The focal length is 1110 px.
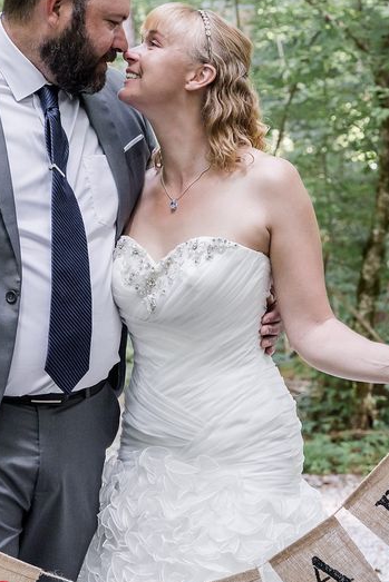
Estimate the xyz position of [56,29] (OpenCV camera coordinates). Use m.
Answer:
(-0.30, -0.57, 2.44)

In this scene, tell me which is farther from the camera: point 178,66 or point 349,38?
point 349,38

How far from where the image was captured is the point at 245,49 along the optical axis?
2684mm

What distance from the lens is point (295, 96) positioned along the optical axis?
25.4 feet

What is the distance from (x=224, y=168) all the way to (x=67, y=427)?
716 mm

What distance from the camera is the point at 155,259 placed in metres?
2.55

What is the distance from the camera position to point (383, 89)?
7.00 m

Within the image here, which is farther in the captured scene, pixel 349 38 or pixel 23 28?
pixel 349 38

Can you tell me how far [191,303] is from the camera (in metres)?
2.51

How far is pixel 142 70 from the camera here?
2607mm

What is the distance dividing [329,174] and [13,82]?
18.6 feet

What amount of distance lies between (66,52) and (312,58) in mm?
5021

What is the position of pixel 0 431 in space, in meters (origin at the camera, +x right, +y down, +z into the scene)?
(-0.41, 0.30, 2.34)

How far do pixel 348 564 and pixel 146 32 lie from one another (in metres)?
1.32

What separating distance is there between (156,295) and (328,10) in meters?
4.68

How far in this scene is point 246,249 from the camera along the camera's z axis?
2.55 meters

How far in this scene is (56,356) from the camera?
7.72 feet

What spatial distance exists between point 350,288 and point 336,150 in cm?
98

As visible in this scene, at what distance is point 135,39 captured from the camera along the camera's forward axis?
811 cm

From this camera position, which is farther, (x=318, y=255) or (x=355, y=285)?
(x=355, y=285)

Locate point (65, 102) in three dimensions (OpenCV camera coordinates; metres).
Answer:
(-0.30, -0.43, 2.55)
